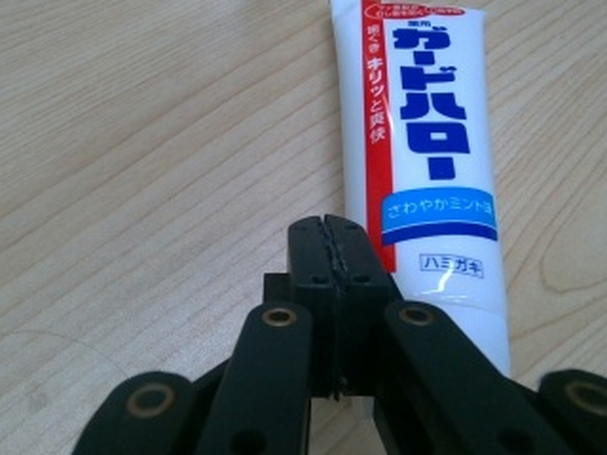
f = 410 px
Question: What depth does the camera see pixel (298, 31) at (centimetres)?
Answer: 16.9 cm

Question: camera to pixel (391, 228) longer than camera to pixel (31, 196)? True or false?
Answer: false

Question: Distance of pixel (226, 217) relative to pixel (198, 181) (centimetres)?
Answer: 1.7 cm

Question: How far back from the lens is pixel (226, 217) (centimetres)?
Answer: 13.8 cm

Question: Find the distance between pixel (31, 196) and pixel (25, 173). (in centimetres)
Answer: 1.0 cm

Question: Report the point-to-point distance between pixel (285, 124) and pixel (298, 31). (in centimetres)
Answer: 4.6 cm

